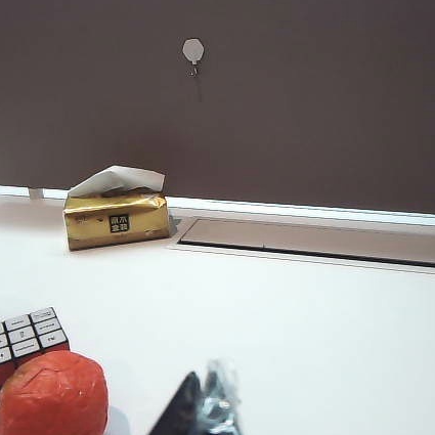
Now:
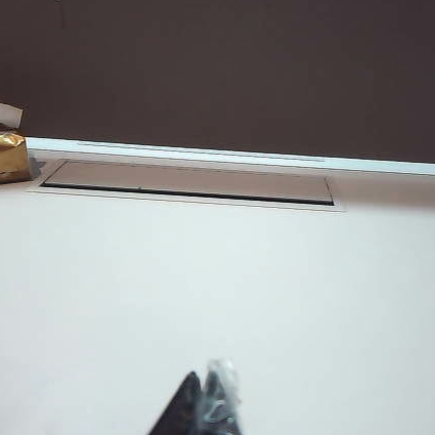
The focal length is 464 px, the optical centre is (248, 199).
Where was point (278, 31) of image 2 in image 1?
[401, 93]
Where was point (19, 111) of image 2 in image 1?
[162, 176]
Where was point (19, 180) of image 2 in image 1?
[160, 237]
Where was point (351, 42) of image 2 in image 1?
out of view
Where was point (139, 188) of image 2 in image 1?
[263, 247]
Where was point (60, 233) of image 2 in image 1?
[196, 291]
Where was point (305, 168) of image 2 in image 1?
[430, 227]
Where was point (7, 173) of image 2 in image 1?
[150, 231]
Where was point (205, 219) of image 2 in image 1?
[328, 281]
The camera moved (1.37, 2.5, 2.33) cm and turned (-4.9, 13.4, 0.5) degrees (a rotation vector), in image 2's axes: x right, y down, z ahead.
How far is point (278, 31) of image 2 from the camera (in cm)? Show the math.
Match in image 1: (401, 93)
Lens distortion: small
Corrected for the turn = (401, 93) rotated by (4.9, -13.4, -0.5) degrees = (288, 55)
Disparity in y = 55 - 31 = 24 px
Pixels from centre = 55 - 199 = -144 px
Depth = (focal length * move down - pixels from centre * move ahead) / disparity = (464 * 2.5 - (-144) * 2.33) / 24 = (1160 - (-335.52)) / 24 = 1495.52 / 24 = 62.3 cm
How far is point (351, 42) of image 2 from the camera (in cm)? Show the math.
Match in image 1: out of view, so can't triangulate
Depth by eye ≈ 61.9 cm
